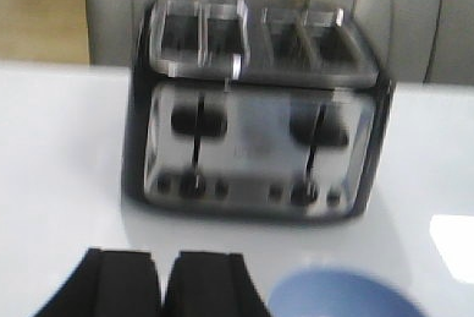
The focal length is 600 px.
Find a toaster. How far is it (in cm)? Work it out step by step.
Location: (258, 108)
Opposite edges: (129, 97), (386, 118)
Size in pixels = sqrt((386 - 129)^2 + (118 - 97)^2) = 258 px
Physical size: about 24.6 cm
Distance from the camera = focal length * physical size / size in pixels = 600 * 24.6 / 258 = 57.2 cm
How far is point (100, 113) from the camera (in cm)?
82.8
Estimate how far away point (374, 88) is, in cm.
56.2
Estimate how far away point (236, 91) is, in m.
0.560
